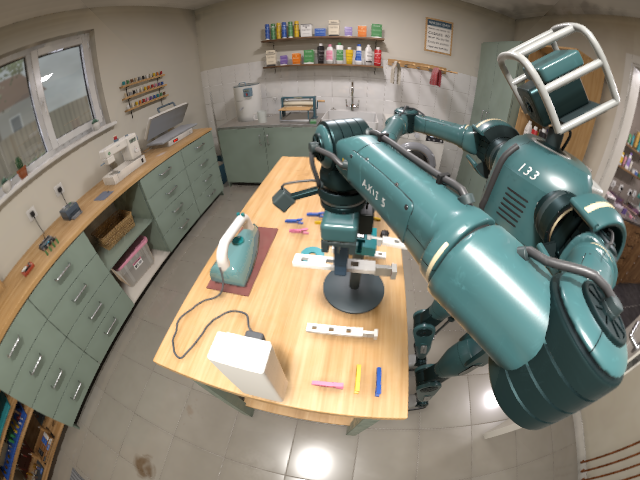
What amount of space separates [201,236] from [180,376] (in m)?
1.393

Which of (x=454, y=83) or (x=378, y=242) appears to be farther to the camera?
(x=454, y=83)

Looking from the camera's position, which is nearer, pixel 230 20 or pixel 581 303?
pixel 581 303

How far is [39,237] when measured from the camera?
0.941m

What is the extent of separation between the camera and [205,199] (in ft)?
7.972

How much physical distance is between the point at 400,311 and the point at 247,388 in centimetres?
44.4

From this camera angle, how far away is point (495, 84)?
1.655 m

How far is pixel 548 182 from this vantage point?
0.990ft

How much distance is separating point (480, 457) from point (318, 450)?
0.921 m

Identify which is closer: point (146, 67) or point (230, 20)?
point (146, 67)

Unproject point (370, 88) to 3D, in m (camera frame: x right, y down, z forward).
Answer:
(0.577, -1.731, 2.444)

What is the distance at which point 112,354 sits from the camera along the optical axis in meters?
1.249

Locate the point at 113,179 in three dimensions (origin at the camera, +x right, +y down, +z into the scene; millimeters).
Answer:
(-1522, -446, 1354)

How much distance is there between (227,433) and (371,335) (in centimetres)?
110.6

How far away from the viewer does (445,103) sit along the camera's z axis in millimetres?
2359

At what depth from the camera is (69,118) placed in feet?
6.200

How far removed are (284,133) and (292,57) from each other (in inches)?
36.51

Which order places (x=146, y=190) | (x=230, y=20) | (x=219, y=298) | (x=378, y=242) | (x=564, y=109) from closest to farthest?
(x=564, y=109), (x=378, y=242), (x=219, y=298), (x=146, y=190), (x=230, y=20)

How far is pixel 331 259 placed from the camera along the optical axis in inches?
17.11

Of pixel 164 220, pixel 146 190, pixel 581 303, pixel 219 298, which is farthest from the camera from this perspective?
pixel 164 220

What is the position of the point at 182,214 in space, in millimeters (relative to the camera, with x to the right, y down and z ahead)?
(-1282, -238, 2073)

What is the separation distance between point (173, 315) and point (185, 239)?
90.2 cm

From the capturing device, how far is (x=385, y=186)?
19.0cm
